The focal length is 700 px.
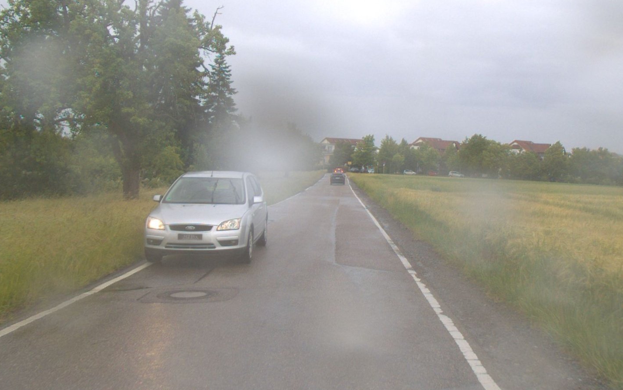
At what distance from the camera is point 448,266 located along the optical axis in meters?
11.7

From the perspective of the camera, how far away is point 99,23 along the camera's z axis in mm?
24194

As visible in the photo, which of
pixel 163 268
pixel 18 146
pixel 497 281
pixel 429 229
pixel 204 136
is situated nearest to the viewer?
pixel 497 281

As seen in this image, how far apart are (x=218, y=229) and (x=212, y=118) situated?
6878 cm

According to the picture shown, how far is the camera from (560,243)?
9.24 metres

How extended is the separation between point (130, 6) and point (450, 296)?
2041 cm

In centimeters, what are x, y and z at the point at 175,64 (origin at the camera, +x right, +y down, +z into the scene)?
(-486, -446, 2545)

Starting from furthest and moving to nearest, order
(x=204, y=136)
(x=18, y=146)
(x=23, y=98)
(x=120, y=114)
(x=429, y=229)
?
1. (x=204, y=136)
2. (x=18, y=146)
3. (x=120, y=114)
4. (x=23, y=98)
5. (x=429, y=229)

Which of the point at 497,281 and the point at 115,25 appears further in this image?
the point at 115,25

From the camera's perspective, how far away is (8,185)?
110 ft

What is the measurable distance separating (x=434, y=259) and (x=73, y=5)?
18.8 m

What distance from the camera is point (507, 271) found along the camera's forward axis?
933cm

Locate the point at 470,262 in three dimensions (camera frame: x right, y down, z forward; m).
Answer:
(2.48, 1.00, 10.92)

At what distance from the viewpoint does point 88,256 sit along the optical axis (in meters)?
10.3

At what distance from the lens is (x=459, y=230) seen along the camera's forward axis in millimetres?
14632

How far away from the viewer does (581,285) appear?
749cm

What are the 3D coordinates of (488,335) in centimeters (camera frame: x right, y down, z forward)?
(174, 131, 688)

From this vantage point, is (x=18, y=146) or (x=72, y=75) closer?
(x=72, y=75)

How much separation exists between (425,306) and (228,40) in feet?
62.7

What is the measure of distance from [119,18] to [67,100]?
10.7ft

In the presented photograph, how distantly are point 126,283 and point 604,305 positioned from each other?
6.33 metres

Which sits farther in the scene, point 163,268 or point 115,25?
point 115,25

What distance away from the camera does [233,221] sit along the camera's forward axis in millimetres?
12215
